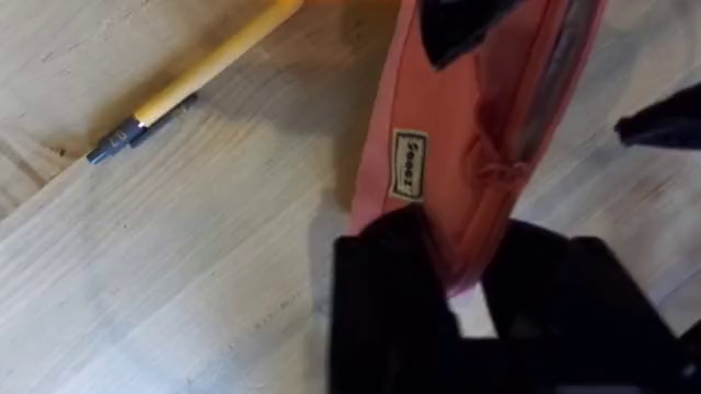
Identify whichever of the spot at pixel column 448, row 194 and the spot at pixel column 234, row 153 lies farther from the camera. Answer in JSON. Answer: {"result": "spot at pixel column 234, row 153"}
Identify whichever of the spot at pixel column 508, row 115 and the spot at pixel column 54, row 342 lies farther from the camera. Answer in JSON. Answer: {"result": "spot at pixel column 54, row 342"}
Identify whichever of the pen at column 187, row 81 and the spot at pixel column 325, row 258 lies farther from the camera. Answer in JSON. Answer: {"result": "spot at pixel column 325, row 258"}
